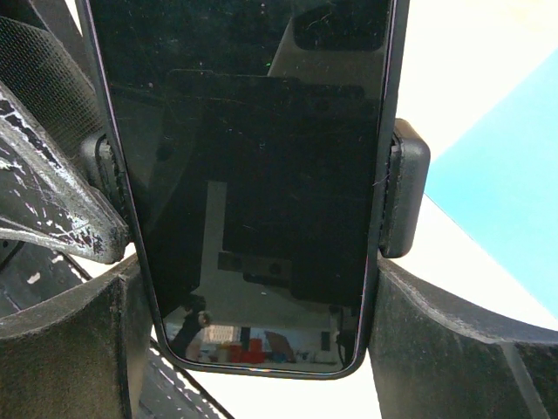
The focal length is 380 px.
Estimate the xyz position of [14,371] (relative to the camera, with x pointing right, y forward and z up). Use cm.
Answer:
(-4.2, 5.8, -2.6)

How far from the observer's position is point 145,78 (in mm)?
89

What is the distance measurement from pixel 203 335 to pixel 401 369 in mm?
63

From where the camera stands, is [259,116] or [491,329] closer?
[491,329]

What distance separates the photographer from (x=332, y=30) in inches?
3.26

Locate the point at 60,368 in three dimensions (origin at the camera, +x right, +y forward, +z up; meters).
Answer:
(-0.043, 0.072, -0.031)

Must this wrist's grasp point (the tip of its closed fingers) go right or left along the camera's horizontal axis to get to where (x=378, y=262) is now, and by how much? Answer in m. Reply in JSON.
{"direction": "right", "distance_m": 0.040}

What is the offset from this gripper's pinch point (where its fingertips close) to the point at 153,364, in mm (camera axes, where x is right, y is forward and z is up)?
(-100, 169, -115)

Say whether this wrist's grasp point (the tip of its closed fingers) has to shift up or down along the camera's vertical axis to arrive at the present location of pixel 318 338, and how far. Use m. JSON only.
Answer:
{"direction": "down", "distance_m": 0.024}

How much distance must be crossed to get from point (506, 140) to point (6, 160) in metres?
0.349

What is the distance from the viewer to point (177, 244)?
11.1 centimetres

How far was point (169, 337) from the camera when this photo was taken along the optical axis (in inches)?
4.98

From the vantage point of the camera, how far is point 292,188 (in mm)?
100

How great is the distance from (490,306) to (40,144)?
0.322 metres

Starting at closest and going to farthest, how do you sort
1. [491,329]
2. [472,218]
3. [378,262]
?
[491,329] → [378,262] → [472,218]

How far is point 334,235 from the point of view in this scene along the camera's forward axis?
106mm

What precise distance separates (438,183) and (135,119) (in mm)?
287

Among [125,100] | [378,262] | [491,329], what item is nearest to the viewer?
[491,329]

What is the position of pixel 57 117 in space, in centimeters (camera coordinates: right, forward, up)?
(-7.4, 12.3, 3.1)

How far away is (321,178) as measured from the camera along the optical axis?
3.88 inches

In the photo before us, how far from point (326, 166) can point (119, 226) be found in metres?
0.060

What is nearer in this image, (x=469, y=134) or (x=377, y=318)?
(x=377, y=318)

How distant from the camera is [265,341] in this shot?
0.410ft

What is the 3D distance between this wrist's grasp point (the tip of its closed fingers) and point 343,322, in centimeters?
4.4

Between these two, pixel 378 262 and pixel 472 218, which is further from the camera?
pixel 472 218

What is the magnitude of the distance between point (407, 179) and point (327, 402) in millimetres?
260

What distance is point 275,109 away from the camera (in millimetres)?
91
